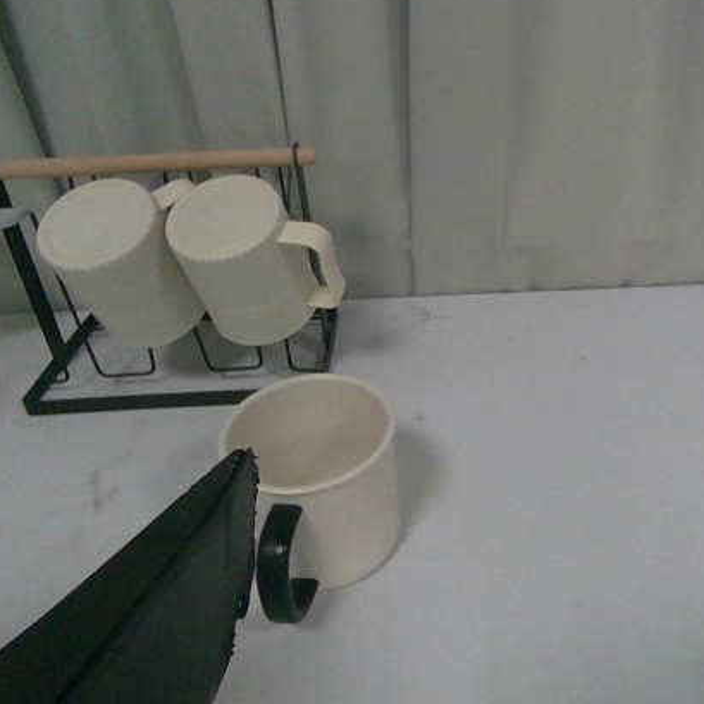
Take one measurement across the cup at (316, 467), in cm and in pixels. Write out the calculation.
True size ≈ 12.0 cm
Edges: (291, 379), (349, 584)
Size in the image = √((349 - 291)² + (584 - 379)²) = 213 px
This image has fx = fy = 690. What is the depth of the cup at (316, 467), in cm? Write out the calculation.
Depth = focal length × true size / size in the image = 690 × 12.0 / 213 = 38.9 cm
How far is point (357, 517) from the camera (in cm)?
35.8
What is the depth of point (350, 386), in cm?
40.1
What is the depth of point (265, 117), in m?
0.527
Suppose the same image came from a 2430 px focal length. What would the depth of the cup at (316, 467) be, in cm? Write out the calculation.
Depth = focal length × true size / size in the image = 2430 × 12.0 / 213 = 136.9 cm
